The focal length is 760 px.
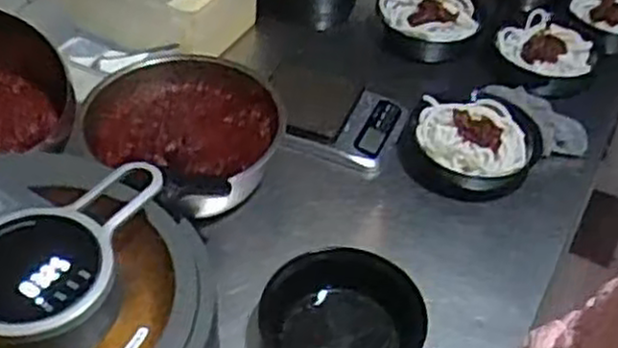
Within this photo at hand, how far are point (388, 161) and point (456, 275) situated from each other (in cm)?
19.7

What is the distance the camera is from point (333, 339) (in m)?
0.794

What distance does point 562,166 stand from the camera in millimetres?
1043

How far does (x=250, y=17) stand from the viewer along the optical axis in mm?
1214

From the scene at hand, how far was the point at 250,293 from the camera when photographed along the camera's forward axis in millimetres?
883

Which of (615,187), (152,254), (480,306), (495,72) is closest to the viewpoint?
(152,254)

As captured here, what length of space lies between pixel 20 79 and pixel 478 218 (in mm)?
614

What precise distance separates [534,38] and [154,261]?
77.6 centimetres

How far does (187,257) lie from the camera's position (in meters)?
0.680

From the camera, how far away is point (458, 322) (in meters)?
0.853

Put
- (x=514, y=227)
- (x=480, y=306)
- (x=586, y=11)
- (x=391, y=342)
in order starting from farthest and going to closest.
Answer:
(x=586, y=11) → (x=514, y=227) → (x=480, y=306) → (x=391, y=342)

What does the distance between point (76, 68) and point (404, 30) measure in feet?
1.635

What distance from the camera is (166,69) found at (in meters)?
1.044

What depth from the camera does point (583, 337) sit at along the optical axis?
1.188 feet

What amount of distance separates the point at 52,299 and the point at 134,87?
512 millimetres

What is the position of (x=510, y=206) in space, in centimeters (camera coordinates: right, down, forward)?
(26.7, 4.3, 100.2)

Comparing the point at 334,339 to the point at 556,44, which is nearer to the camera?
the point at 334,339

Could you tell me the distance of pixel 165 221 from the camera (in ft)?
2.270

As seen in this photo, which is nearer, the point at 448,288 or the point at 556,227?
the point at 448,288

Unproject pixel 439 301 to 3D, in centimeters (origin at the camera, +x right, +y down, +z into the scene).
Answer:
(15.0, 14.7, 87.2)

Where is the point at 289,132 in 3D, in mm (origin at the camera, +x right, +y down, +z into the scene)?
(-27, -57, 1048)

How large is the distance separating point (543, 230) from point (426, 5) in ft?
1.443

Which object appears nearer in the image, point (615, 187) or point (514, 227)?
point (514, 227)
